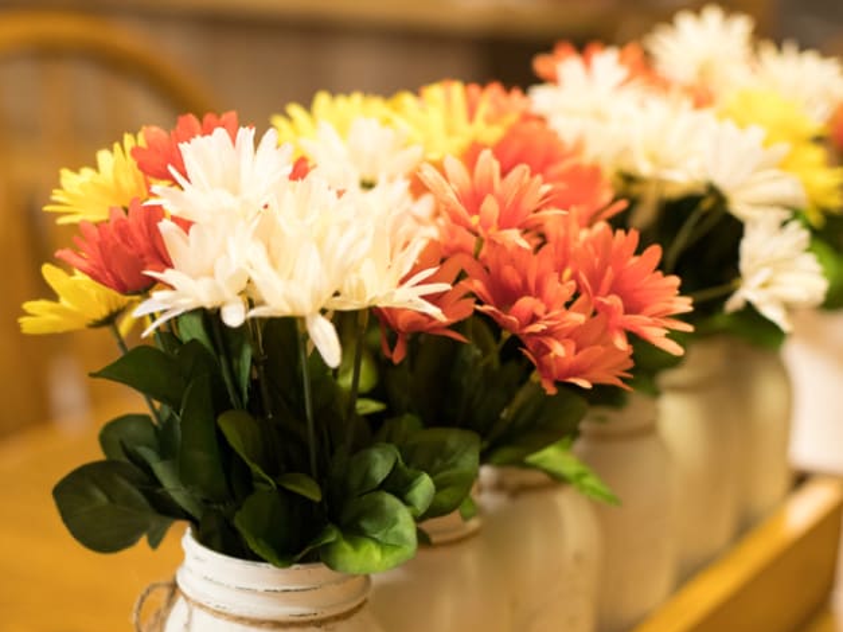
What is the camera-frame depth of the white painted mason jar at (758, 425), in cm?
146.7
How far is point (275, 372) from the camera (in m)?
1.050
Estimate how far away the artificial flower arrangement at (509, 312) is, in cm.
112.0
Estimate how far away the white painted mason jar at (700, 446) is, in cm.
139.7
